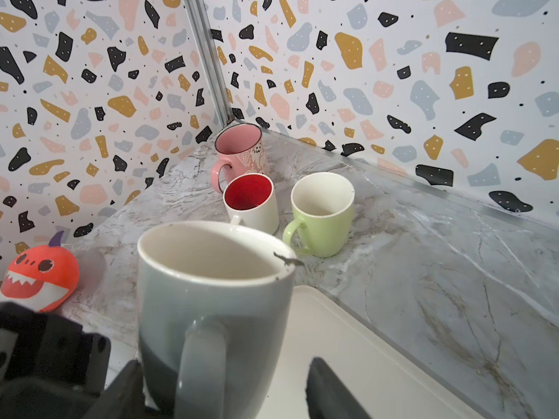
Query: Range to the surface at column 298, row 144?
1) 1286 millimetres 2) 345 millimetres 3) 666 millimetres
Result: 3
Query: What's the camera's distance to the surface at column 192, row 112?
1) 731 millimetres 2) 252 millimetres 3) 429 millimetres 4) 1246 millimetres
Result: 1
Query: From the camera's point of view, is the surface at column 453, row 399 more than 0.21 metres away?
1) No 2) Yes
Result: 2
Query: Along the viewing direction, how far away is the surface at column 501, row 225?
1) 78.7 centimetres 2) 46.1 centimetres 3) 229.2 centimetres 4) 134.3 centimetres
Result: 2
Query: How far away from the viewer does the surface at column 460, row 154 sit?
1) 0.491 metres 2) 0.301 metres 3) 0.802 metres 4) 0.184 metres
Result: 1
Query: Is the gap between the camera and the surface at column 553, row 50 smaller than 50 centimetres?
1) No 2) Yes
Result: 2
